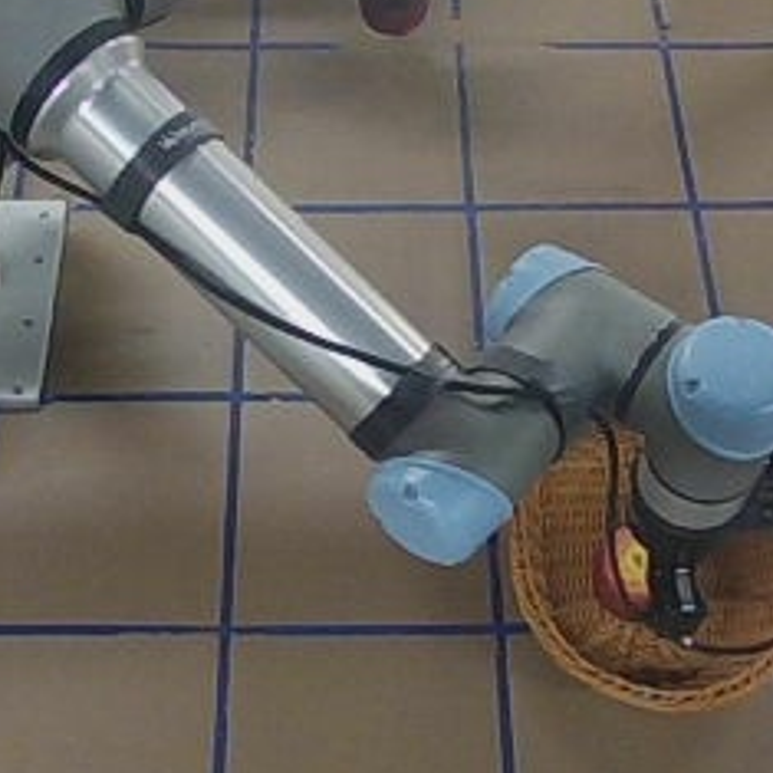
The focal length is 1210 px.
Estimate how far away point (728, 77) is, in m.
1.40
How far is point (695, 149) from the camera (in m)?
1.34
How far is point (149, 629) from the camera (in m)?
1.07
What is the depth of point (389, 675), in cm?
104.3
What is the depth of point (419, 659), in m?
1.05
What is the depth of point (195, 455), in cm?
115.1
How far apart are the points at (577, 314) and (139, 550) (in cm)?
52.4
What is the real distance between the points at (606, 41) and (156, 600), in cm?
85.2
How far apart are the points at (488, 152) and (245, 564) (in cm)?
55.6
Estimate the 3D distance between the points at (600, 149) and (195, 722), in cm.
76.3
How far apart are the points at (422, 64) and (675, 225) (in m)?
0.36
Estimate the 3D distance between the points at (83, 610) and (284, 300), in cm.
48.7
